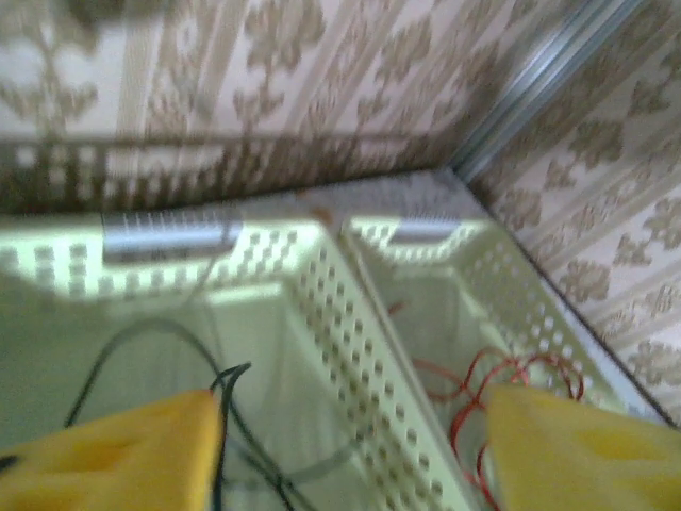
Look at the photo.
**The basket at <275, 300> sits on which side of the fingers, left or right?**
left

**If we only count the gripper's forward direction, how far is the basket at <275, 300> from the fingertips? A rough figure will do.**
22 centimetres

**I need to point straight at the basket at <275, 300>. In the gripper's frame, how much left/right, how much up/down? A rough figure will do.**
6 centimetres left, 11 centimetres down

